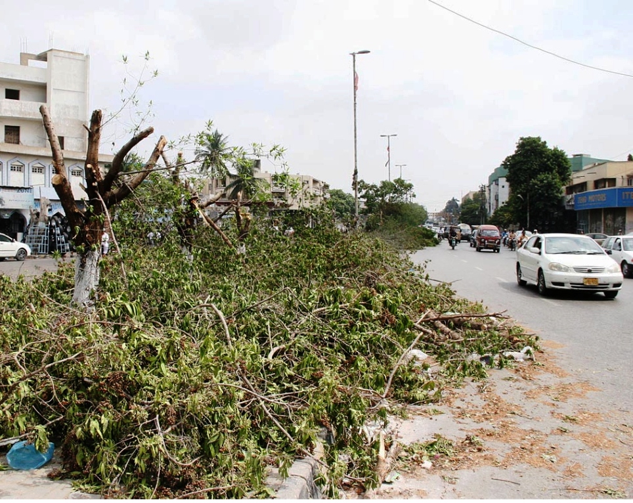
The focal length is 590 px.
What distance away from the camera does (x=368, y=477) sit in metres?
4.14

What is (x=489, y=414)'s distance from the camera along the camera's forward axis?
18.8 feet

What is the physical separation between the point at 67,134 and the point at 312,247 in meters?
41.2

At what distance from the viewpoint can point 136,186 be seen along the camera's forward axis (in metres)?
7.40

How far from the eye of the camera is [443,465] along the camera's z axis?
4551 millimetres

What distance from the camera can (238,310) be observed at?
618 centimetres

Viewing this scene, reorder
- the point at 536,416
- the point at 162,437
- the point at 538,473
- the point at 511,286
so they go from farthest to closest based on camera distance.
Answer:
the point at 511,286
the point at 536,416
the point at 538,473
the point at 162,437

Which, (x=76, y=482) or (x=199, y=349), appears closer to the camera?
(x=76, y=482)

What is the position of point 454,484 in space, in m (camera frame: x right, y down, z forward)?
(0.97, 1.65, 4.21)

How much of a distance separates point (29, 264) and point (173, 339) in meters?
25.4

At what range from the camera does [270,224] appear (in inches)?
451

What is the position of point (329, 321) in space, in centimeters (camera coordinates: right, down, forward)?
(14, 76, 643)

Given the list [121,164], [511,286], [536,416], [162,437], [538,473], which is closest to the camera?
[162,437]

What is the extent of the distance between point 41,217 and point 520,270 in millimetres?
28336

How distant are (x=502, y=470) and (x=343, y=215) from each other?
1038 cm

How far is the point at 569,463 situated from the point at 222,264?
5324 millimetres

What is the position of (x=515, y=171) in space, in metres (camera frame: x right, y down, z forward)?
(23.05, -9.34, 69.00)

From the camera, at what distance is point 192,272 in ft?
23.6

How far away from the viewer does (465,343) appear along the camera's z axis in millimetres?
7816

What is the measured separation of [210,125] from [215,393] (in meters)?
5.94

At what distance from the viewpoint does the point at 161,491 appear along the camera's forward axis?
365cm

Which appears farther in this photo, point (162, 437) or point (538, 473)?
point (538, 473)
